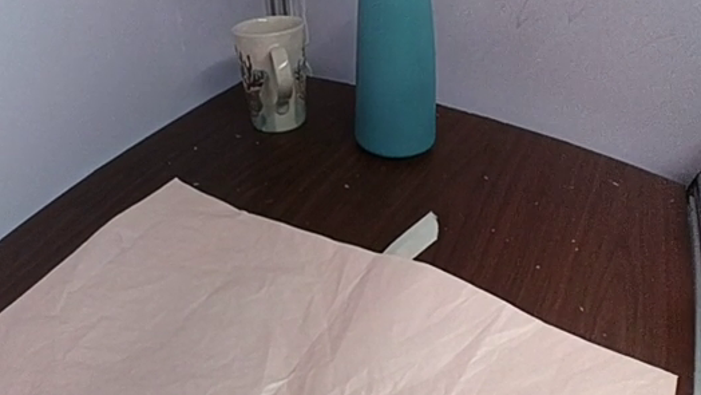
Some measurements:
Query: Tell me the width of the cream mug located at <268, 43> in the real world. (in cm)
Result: 8.2 cm.
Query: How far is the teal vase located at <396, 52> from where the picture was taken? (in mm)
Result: 428 mm.
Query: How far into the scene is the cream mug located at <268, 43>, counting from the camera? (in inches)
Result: 19.3 in.
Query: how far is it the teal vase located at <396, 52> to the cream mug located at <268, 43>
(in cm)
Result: 15.5 cm.
